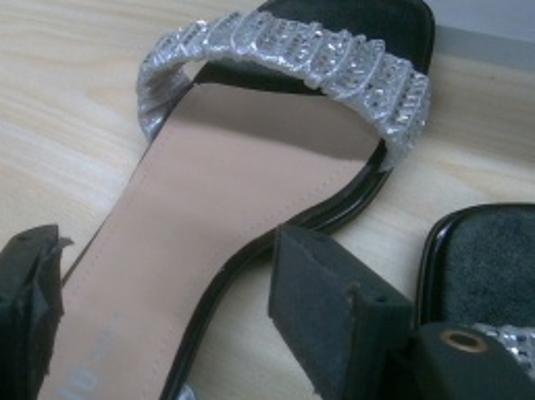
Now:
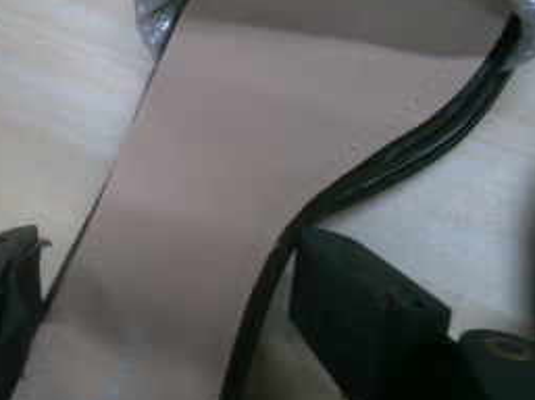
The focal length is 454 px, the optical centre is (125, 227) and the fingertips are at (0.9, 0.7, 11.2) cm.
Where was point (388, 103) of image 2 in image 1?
[305, 184]
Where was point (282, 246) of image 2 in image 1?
[225, 271]
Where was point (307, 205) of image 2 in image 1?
[246, 245]
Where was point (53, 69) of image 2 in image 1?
[72, 146]
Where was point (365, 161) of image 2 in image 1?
[288, 221]
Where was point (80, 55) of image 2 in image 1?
[95, 138]
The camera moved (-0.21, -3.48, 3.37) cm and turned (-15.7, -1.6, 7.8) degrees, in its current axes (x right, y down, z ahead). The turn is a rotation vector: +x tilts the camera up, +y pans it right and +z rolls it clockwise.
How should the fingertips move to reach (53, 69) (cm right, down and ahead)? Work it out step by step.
In image 1: (72, 146)
Lens distortion: small
Without the rotation = (72, 146) rotated by (15.7, 1.6, -7.8) degrees = (60, 17)
Shift in y = 17 - 69 = -52 px
Pixels from centre = 17 - 227 = -210 px
Depth = (focal length * move down - pixels from centre * move ahead) / shift = (454 * (-3.48) - (-210) * 3.37) / (-52) = (-1579.92 - (-707.7)) / (-52) = -872.22 / (-52) = 16.8 cm
Right of the camera = (x - centre x) * depth / focal length = (53 - 125) * 16.8 / 454 = -2.7 cm
Down from the camera = (y - centre y) * depth / focal length = (69 - 227) * 16.8 / 454 = -5.8 cm
From the fingertips = (right, down, depth) - fingertips = (-2.7, -5.8, 16.8) - (0.9, 0.7, 11.2) = (-3.6, -6.5, 5.6) cm
Is that point where the fingertips would close? no
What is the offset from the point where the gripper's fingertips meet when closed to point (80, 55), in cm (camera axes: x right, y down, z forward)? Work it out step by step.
In image 1: (95, 138)
Lens distortion: small
Without the rotation = (95, 138) rotated by (15.7, 1.6, -7.8) degrees = (83, 3)
Shift in y = 3 - 55 = -52 px
Pixels from centre = 3 - 227 = -224 px
Depth = (focal length * move down - pixels from centre * move ahead) / shift = (454 * (-3.48) - (-224) * 3.37) / (-52) = (-1579.92 - (-754.88)) / (-52) = -825.04 / (-52) = 15.9 cm
Right of the camera = (x - centre x) * depth / focal length = (80 - 125) * 15.9 / 454 = -1.6 cm
Down from the camera = (y - centre y) * depth / focal length = (55 - 227) * 15.9 / 454 = -6.0 cm
From the fingertips = (right, down, depth) - fingertips = (-1.6, -6.0, 15.9) - (0.9, 0.7, 11.2) = (-2.5, -6.7, 4.7) cm
Is that point where the fingertips would close? no
